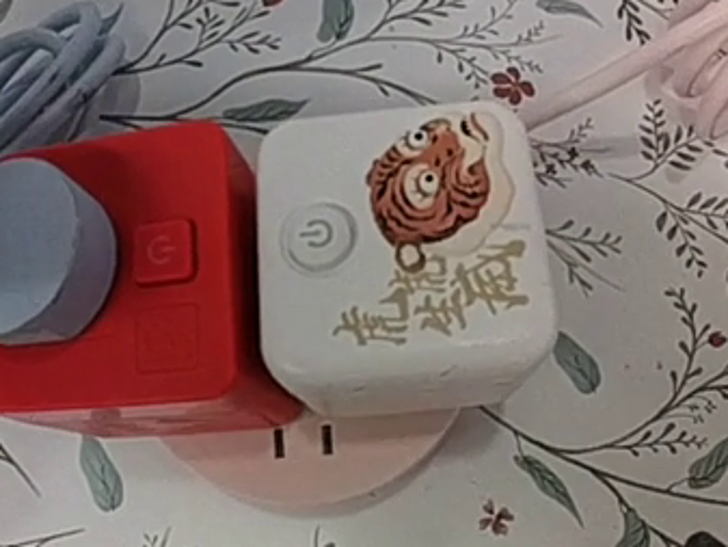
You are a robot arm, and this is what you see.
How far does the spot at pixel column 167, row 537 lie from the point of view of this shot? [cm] 21.9 cm
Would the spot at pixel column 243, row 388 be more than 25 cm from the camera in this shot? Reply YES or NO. NO
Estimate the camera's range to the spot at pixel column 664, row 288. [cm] 23.1 cm
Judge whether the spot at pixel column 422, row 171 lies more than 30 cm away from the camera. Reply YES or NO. NO
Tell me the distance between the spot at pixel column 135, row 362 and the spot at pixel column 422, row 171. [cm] 6.7 cm
